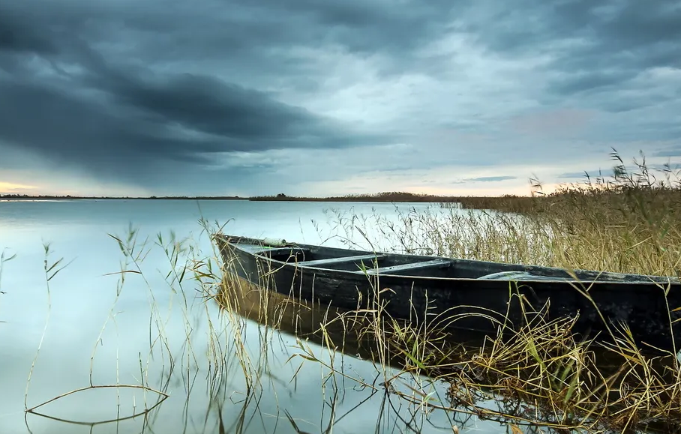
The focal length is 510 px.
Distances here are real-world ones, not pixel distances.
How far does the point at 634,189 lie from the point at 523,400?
21.8 feet

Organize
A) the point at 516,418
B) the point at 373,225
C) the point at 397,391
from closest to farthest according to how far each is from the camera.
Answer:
the point at 516,418 < the point at 397,391 < the point at 373,225

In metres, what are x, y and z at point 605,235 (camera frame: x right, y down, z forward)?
(4.08, 0.29, 7.66)

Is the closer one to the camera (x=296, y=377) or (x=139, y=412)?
(x=139, y=412)

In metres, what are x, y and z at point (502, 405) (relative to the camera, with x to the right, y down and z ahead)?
(1.34, 1.55, 4.19)

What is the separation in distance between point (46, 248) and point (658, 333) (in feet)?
17.0

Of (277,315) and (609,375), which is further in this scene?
(277,315)

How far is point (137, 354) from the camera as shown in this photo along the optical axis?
6658 millimetres

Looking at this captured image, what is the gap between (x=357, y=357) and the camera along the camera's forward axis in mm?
6020

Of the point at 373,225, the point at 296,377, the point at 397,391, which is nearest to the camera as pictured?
the point at 397,391

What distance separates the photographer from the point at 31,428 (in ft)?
14.4

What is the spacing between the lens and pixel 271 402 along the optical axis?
471cm

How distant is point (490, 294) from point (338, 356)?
6.70ft

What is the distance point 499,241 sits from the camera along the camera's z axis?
999 cm

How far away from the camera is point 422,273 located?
7255 mm

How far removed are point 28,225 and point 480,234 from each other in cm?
3105

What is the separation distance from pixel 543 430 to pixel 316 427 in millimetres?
1743

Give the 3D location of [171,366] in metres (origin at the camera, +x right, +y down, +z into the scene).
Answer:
(-1.85, 1.64, 5.74)

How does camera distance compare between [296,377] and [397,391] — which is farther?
[296,377]

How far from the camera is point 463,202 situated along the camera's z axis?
101ft

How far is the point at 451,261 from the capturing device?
7367mm

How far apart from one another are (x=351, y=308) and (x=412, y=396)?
2.05 m

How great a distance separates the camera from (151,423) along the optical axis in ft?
14.1
